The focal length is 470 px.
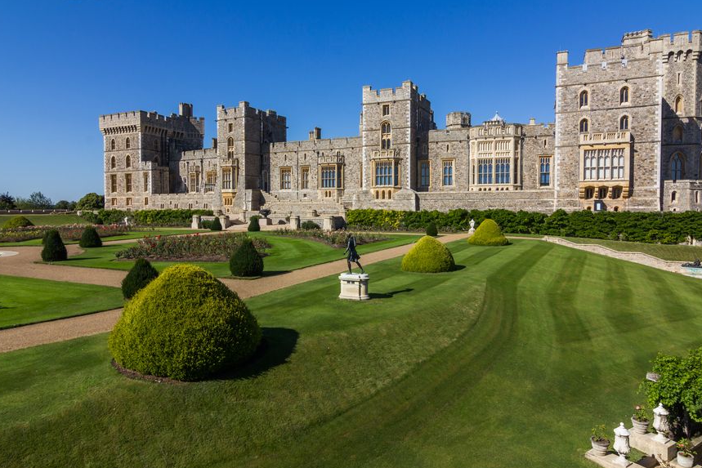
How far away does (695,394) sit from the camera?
719cm

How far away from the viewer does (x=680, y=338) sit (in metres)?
14.8

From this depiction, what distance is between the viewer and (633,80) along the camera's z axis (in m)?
37.2

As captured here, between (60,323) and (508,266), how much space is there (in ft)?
57.6

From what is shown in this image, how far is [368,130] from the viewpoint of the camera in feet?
167

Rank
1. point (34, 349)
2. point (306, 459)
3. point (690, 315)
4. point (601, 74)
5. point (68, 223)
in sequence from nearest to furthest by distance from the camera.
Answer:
point (306, 459) < point (34, 349) < point (690, 315) < point (601, 74) < point (68, 223)

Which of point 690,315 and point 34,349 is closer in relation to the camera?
point 34,349

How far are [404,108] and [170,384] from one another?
4440 centimetres

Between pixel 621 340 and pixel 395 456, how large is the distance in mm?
9538

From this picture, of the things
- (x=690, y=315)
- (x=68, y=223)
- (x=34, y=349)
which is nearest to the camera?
(x=34, y=349)

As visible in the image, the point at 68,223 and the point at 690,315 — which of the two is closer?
the point at 690,315

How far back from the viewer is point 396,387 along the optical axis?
32.8 feet

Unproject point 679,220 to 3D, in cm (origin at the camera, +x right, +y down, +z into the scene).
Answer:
(2319, -93, 3292)

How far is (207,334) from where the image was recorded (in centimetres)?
824

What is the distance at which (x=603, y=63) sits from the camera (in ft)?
125

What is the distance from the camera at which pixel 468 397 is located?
397 inches

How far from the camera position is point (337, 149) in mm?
56108

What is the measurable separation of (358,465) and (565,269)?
60.1 feet

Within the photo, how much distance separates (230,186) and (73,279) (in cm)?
4145

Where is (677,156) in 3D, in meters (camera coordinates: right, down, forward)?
(27.71, -6.61, 39.60)

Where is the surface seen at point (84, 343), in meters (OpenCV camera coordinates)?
(-5.82, 2.39, 10.45)

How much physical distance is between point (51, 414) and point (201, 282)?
2.98 m

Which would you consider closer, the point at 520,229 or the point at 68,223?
the point at 520,229
